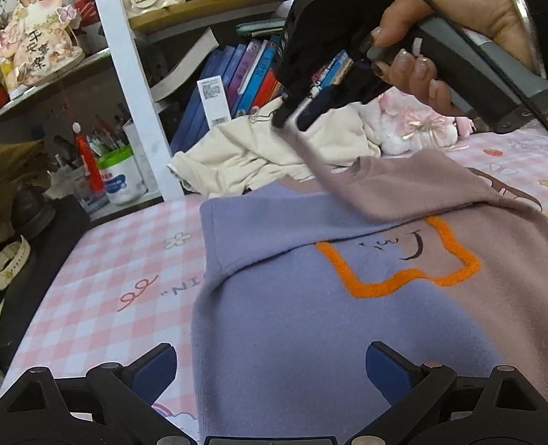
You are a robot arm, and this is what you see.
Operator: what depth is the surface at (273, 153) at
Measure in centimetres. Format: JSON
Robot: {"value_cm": 52.2}
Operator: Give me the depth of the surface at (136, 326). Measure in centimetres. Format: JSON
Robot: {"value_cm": 28.9}
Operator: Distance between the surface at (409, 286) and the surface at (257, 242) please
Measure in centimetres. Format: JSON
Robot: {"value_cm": 16.4}
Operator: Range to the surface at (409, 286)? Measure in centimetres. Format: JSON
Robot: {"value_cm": 23.4}
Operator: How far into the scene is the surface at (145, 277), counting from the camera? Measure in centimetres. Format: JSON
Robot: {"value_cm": 36.3}
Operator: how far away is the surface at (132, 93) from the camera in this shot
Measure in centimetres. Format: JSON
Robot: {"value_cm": 47.4}
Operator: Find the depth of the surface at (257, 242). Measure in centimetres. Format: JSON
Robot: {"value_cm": 34.3}
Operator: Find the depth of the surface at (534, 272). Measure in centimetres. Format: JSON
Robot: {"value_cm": 22.5}
